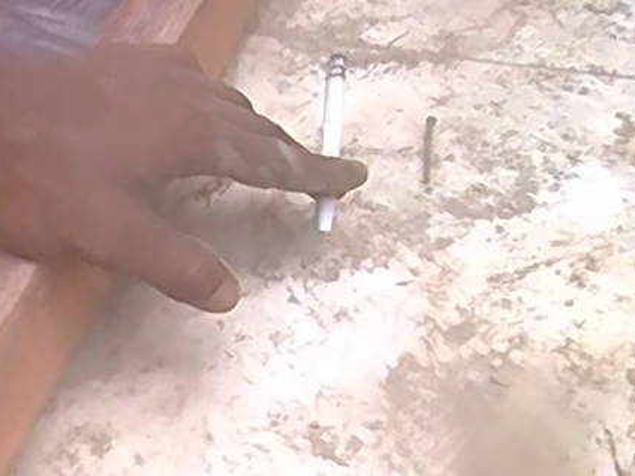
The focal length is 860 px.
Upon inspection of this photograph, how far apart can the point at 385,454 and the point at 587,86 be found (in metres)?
0.259

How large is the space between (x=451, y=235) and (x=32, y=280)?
0.197 meters

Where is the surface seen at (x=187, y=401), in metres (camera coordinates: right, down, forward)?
(-0.053, 0.067, 0.357)

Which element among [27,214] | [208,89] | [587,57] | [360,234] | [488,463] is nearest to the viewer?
[27,214]

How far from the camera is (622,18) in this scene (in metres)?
0.471

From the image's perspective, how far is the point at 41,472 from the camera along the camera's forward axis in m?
0.337

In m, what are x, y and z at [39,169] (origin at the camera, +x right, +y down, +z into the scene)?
(-0.096, -0.024, 0.301)

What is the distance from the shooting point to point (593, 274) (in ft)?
1.306

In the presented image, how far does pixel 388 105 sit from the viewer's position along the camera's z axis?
48.4 centimetres

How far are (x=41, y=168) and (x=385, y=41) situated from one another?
0.279 m

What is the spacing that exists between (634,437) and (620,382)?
0.085ft

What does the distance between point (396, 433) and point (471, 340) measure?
5.8cm

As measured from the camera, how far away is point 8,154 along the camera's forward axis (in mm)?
299

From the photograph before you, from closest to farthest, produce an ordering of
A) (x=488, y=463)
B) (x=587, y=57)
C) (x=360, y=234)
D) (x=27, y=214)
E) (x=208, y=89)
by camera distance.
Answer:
1. (x=27, y=214)
2. (x=488, y=463)
3. (x=208, y=89)
4. (x=360, y=234)
5. (x=587, y=57)

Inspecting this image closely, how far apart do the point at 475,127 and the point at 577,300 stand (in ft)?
0.406

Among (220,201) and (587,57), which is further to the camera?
(587,57)

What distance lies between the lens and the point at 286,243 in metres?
0.412

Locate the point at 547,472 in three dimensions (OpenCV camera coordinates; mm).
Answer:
(89, 90, 331)

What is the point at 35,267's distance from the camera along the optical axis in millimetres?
309

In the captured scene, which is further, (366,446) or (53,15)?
(53,15)

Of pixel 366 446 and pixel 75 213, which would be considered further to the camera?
pixel 366 446

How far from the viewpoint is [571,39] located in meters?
0.514

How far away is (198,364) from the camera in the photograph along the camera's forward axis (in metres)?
0.369
